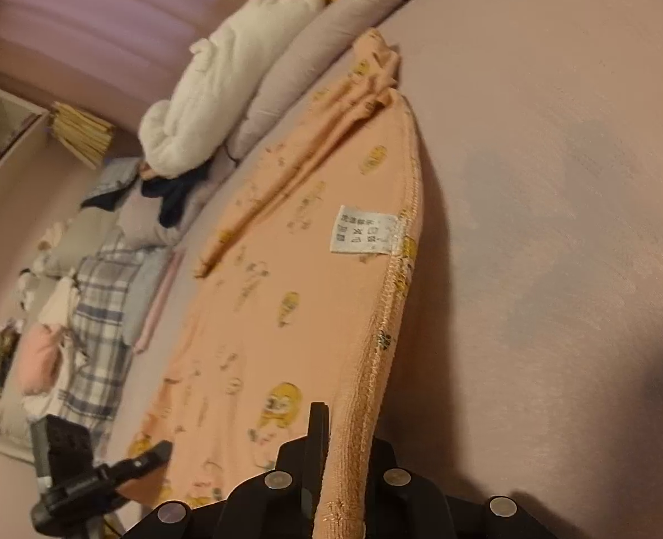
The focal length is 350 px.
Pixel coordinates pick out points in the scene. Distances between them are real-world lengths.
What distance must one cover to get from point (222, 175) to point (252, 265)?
0.576 meters

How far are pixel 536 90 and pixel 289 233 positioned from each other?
0.198m

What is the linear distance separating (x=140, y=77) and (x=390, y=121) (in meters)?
1.670

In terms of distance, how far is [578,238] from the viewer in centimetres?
8.4

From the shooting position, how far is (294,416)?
0.483ft

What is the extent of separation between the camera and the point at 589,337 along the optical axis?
0.069 metres

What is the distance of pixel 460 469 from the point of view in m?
0.078

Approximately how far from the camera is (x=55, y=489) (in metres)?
0.172

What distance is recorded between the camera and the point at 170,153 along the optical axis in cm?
68.9

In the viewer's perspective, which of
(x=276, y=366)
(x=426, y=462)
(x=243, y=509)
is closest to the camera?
(x=243, y=509)

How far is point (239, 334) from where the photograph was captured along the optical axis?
0.248 meters

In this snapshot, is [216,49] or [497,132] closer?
[497,132]

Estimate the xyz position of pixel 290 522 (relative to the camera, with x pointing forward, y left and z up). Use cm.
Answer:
(6.1, 0.9, -5.5)

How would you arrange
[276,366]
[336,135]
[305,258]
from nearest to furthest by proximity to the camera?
[276,366]
[305,258]
[336,135]

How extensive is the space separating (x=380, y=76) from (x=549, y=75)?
0.549 feet

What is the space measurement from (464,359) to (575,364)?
0.117 feet

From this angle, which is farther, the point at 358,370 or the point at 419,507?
the point at 358,370

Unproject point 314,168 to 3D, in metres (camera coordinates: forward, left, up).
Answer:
(0.300, 0.015, 0.090)

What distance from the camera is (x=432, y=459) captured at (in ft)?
0.285

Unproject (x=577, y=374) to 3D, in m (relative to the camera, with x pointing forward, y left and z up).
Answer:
(0.067, -0.062, -0.023)

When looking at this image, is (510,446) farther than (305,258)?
No

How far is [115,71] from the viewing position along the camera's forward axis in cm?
123.4

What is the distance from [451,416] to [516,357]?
0.026 meters
